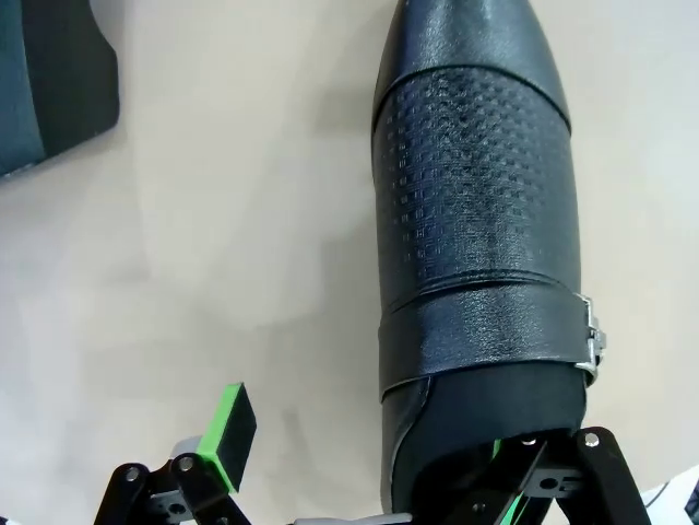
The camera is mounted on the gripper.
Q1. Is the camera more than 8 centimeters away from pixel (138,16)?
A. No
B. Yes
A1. B. Yes

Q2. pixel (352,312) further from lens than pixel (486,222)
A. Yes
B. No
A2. A. Yes

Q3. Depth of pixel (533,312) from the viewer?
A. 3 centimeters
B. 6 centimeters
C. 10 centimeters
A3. C. 10 centimeters

